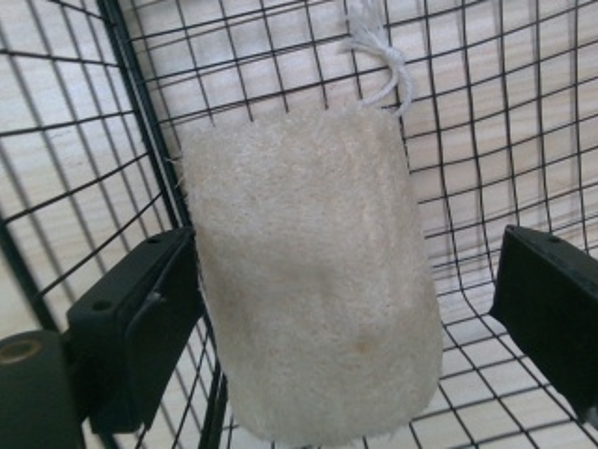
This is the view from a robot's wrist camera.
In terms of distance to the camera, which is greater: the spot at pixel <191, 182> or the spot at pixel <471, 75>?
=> The spot at pixel <471, 75>.
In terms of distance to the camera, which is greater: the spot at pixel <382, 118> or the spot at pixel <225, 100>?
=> The spot at pixel <225, 100>.
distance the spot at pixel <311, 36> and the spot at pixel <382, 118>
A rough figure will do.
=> Approximately 2 inches.
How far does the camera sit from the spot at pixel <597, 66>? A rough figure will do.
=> Approximately 6 inches.
